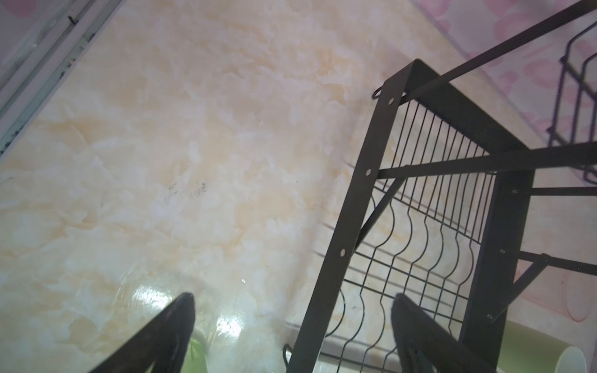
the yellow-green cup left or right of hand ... Right
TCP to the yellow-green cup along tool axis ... 10.3 centimeters
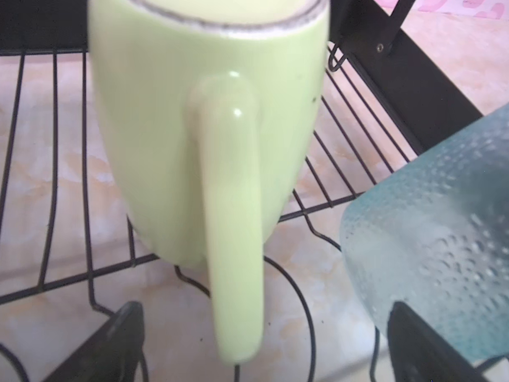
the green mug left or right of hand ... Left
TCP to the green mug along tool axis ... 0.8 centimeters
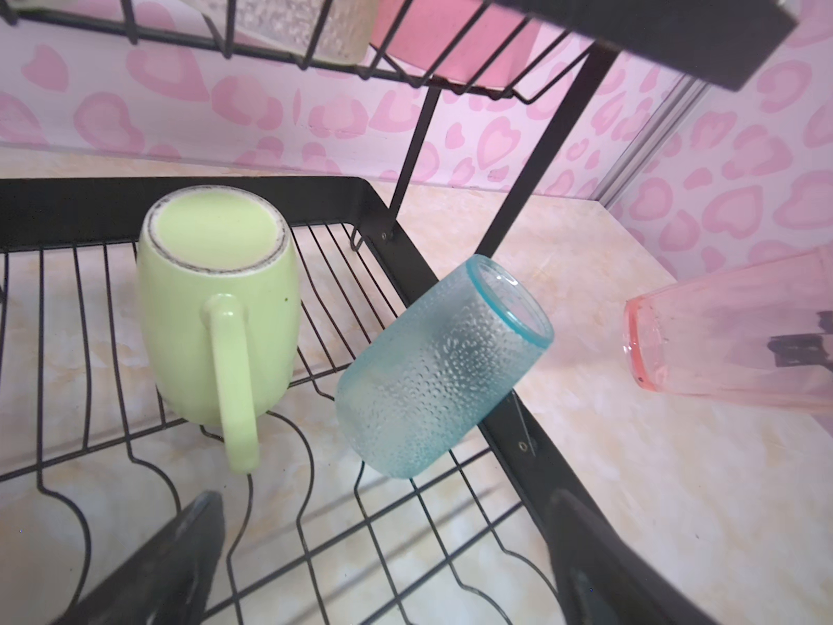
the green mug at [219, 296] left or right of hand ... Left
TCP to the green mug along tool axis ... 6.7 centimeters
